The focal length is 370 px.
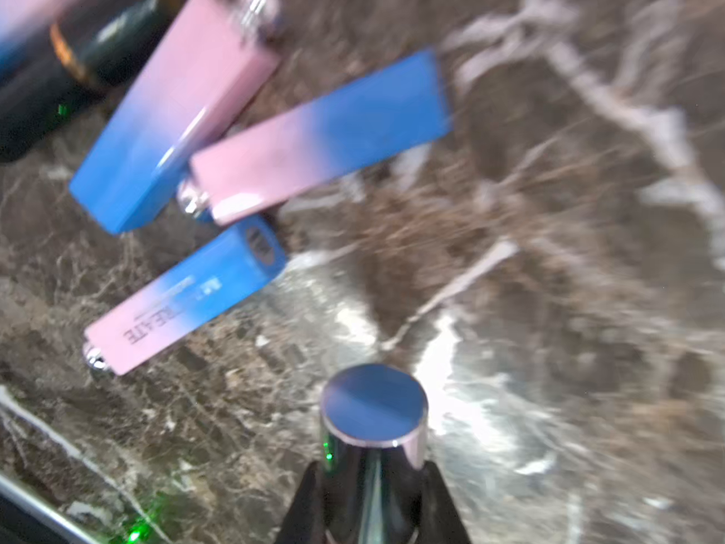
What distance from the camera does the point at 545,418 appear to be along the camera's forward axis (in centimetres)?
13.5

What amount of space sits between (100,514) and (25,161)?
0.527 feet

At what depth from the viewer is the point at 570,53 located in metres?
0.10

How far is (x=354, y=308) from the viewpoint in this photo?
13.3 centimetres

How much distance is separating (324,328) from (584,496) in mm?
117

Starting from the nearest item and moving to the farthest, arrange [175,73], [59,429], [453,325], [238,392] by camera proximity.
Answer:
1. [175,73]
2. [453,325]
3. [238,392]
4. [59,429]

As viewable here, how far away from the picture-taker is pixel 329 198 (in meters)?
0.12

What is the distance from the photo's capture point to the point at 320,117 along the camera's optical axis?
0.10 metres

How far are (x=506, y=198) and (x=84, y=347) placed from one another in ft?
0.56

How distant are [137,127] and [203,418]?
11.0 centimetres

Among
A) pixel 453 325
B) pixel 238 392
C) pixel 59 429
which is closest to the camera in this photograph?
pixel 453 325

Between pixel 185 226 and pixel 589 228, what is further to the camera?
pixel 185 226

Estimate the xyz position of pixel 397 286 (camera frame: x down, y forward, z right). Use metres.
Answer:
(0.005, 0.128, 0.012)

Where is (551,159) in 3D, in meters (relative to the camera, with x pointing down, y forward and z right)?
(-0.031, 0.108, 0.055)

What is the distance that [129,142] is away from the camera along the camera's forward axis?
0.347 ft

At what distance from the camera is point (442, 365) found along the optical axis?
13.4 cm

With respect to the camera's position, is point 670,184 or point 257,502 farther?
point 257,502

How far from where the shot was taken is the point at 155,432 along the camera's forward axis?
0.548 ft

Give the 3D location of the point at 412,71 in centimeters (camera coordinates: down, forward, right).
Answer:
(-4.5, 8.9, 1.2)

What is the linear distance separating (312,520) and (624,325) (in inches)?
4.31

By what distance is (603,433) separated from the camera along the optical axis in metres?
0.13

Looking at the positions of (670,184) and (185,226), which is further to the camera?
(185,226)

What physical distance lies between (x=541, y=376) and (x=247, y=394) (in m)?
0.11
